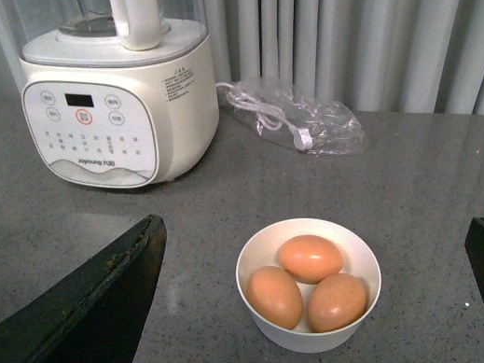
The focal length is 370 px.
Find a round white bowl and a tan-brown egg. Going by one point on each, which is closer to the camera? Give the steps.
Round white bowl: pixel (258, 253), depth ≈ 33.5 cm
Tan-brown egg: pixel (273, 295), depth ≈ 28.8 cm
Compare the depths: 28.8 < 33.5
Closer to the camera: tan-brown egg
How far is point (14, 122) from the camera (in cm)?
62.8
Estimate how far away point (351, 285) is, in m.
0.296
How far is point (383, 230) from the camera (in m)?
0.410
